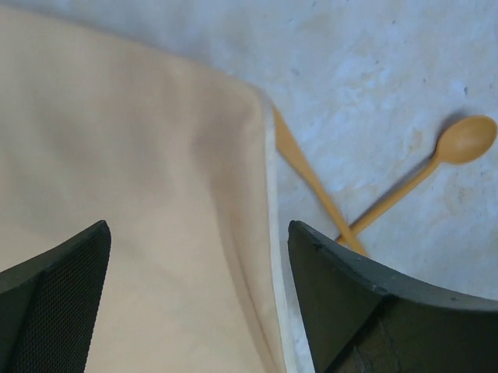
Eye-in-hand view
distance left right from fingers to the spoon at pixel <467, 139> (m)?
right 0.218 m
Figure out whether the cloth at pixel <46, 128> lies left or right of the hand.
left
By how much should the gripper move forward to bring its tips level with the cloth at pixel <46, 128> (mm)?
74 mm
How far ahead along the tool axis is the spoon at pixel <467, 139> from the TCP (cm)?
12.3 cm
